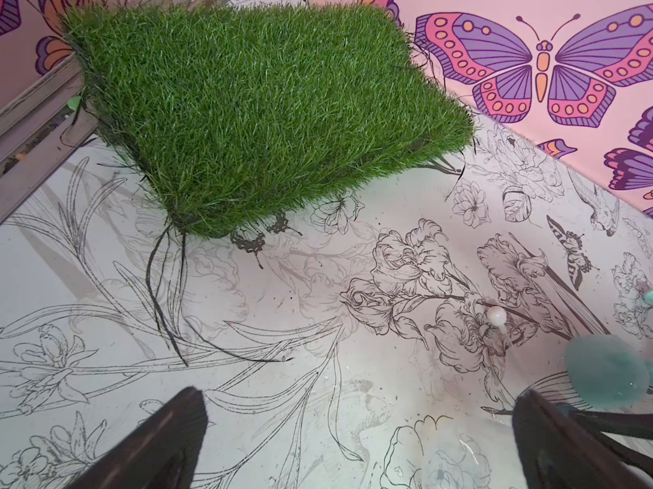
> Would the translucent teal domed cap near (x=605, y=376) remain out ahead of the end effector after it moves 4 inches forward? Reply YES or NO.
YES
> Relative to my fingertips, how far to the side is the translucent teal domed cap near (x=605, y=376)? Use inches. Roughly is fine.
Right 10 inches
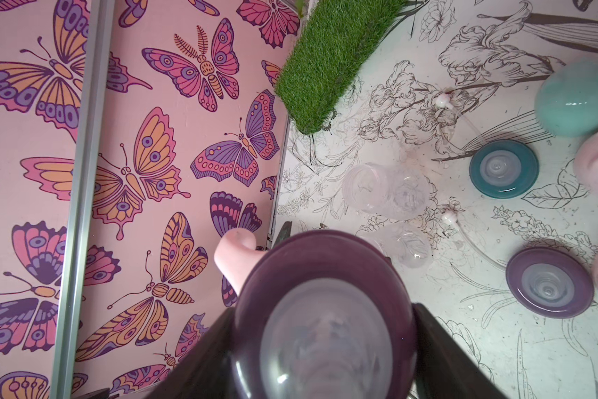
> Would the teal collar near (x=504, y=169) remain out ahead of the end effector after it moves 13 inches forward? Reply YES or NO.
NO
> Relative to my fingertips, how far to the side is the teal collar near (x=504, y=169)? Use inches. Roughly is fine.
Right 8 inches
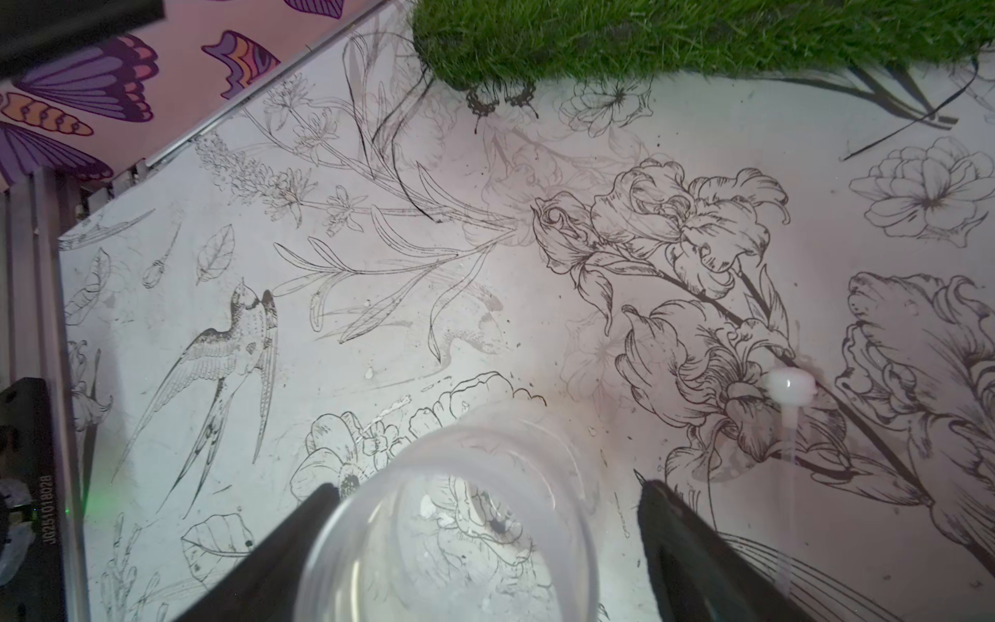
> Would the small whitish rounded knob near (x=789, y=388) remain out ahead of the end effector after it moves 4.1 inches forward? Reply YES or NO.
NO
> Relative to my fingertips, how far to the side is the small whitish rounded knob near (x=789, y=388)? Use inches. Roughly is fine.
Right 5 inches
